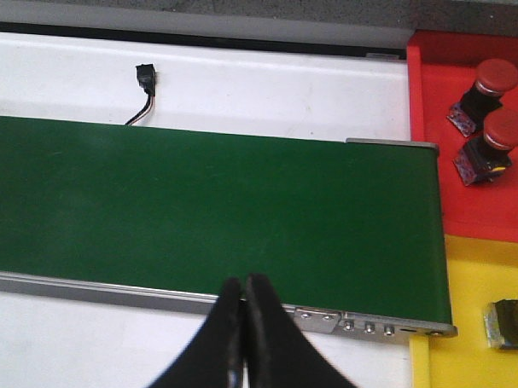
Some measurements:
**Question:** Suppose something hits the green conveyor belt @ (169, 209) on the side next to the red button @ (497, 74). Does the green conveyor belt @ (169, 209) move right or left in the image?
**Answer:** left

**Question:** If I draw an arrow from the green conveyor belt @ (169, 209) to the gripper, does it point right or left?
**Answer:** right

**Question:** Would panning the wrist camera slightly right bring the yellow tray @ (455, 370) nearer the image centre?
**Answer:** yes

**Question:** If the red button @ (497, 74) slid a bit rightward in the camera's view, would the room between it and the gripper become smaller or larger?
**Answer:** larger

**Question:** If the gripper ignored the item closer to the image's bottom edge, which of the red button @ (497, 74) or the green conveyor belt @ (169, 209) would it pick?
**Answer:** the red button

